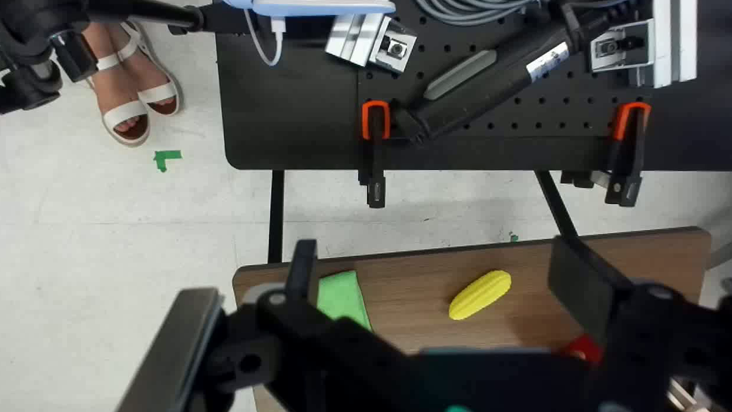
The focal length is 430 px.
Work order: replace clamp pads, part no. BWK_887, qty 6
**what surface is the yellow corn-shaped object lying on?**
brown wood-look tabletop

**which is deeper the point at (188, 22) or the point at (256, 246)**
The point at (256, 246), it's more distant.

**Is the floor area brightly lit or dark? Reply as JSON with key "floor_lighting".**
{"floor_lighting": "bright"}

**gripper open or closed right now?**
open

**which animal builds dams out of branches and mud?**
beaver

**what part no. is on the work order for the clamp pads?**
BWK_887

